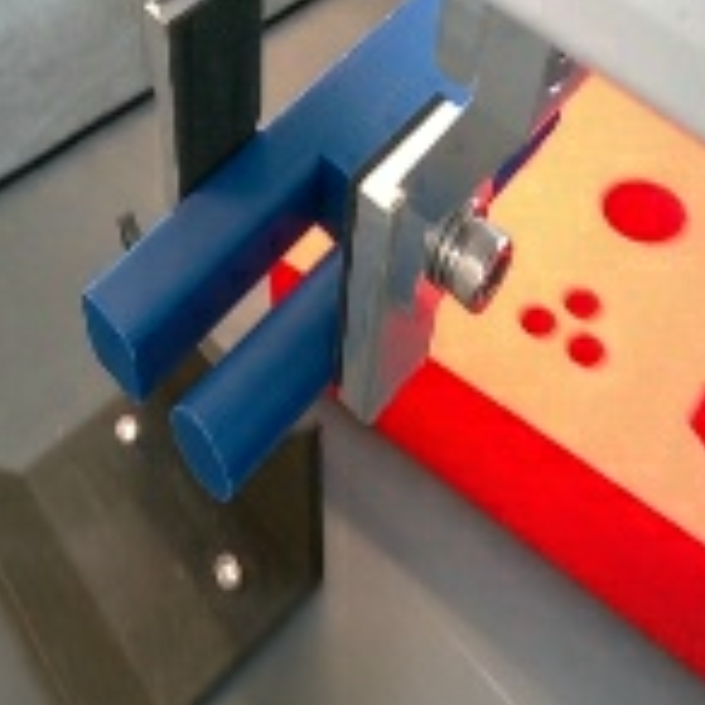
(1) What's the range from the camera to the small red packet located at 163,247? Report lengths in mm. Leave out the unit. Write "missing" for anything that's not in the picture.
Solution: missing
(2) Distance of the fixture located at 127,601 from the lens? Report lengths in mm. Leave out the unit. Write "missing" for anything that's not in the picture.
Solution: 286
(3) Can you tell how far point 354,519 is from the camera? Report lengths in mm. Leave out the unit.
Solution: 318
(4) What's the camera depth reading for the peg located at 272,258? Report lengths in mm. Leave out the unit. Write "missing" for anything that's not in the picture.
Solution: 157
